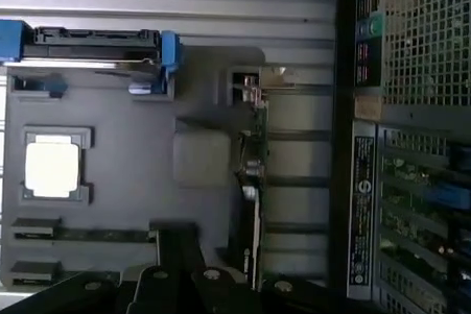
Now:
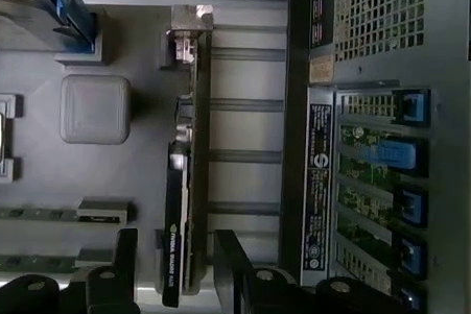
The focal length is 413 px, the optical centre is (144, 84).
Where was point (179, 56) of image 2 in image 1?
[245, 98]
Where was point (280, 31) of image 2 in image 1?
[325, 68]
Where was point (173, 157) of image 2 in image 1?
[244, 188]
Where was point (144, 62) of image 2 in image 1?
[204, 97]
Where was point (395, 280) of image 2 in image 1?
[451, 300]
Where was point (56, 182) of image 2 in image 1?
[126, 205]
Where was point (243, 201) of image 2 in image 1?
[293, 222]
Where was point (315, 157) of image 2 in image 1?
[360, 183]
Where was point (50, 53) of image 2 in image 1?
[122, 90]
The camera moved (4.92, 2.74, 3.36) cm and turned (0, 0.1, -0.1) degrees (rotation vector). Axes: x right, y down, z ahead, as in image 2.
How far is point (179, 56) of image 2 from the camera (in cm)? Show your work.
Match in image 1: (245, 98)
Lens distortion: small
With the camera's turn undone = (245, 98) rotated by (0, -0.1, 0.1) degrees = (244, 98)
Parallax in x = 244 - 179 = 65 px
Pixels from centre = 244 - 144 = 100 px
Depth = (focal length * move right - pixels from centre * move ahead) / parallax = (413 * 4.92 - 100 * 3.36) / 65 = (2031.96 - 336) / 65 = 1695.96 / 65 = 26.1 cm
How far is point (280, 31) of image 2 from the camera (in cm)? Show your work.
Match in image 1: (325, 68)
Lens distortion: small
With the camera's turn undone = (325, 68) rotated by (0, -0.1, 0.1) degrees = (324, 68)
Parallax in x = 324 - 280 = 44 px
Pixels from centre = 324 - 144 = 180 px
Depth = (focal length * move right - pixels from centre * move ahead) / parallax = (413 * 4.92 - 180 * 3.36) / 44 = (2031.96 - 604.8) / 44 = 1427.16 / 44 = 32.4 cm
